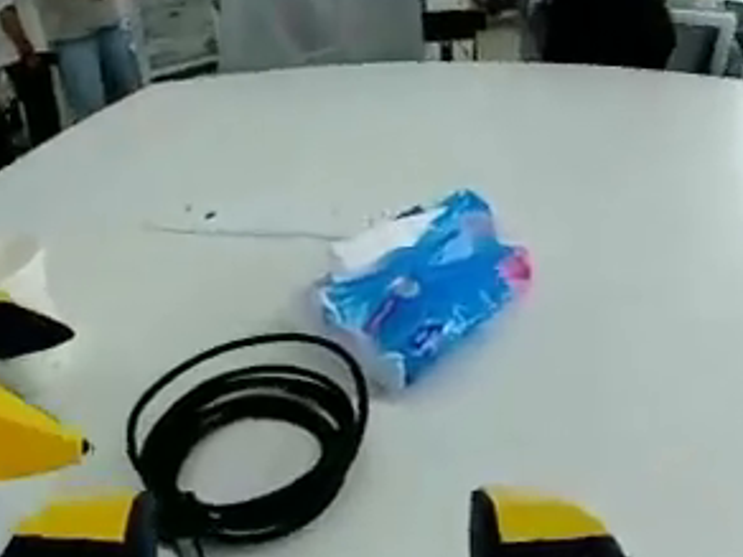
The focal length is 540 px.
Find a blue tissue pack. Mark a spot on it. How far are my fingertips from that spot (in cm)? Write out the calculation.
Where the fingertips would meet: at (346, 476), depth ≈ 12.8 cm
Blue tissue pack: at (428, 283), depth ≈ 30.0 cm
Ahead = object depth - fingertip depth = 30.0 - 12.8 = 17.2 cm
Right of the fingertips ≈ 6.1 cm
Down from the fingertips ≈ -4.0 cm
Distance = sqrt(ahead^2 + right^2 + down^2) = sqrt(17.2^2 + 6.1^2 + (-4.0)^2) = 18.7 cm
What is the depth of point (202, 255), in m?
0.436
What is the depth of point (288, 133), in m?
0.671
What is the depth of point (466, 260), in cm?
31.9
